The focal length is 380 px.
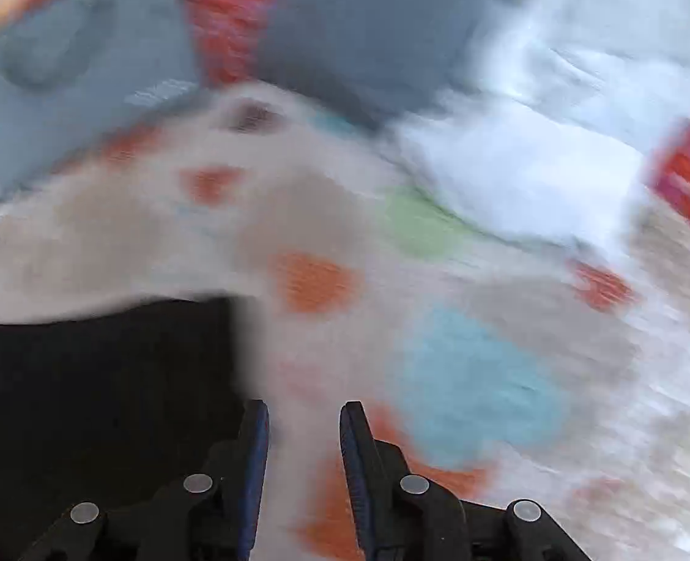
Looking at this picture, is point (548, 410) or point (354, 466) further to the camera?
point (548, 410)

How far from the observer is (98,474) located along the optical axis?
152 millimetres

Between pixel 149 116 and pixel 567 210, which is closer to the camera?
pixel 567 210

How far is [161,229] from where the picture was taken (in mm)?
291

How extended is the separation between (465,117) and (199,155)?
26.1 cm

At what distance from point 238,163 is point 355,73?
5.55 inches

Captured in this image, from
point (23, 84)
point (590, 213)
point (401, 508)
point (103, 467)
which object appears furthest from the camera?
point (23, 84)

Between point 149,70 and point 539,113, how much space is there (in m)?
0.462

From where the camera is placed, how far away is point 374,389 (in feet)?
0.607

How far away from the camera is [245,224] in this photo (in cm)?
28.6

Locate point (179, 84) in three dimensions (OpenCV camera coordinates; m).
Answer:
(-0.209, -0.266, 0.416)

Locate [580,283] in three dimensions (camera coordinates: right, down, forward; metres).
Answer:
(0.149, -0.001, 0.205)

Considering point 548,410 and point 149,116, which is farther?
point 149,116

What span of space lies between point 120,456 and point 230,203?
0.217 metres

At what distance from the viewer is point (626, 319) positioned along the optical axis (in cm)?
18.1

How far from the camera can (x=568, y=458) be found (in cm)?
14.2

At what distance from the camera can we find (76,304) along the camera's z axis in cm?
24.4

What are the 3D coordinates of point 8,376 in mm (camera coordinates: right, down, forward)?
(-252, 67, 193)

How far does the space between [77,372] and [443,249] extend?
0.255 meters

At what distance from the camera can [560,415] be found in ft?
0.514

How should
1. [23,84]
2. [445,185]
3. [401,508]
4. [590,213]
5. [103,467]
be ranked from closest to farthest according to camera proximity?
[401,508] < [103,467] < [590,213] < [445,185] < [23,84]

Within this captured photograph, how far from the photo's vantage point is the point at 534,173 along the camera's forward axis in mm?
221

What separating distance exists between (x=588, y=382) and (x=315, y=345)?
15.4 cm
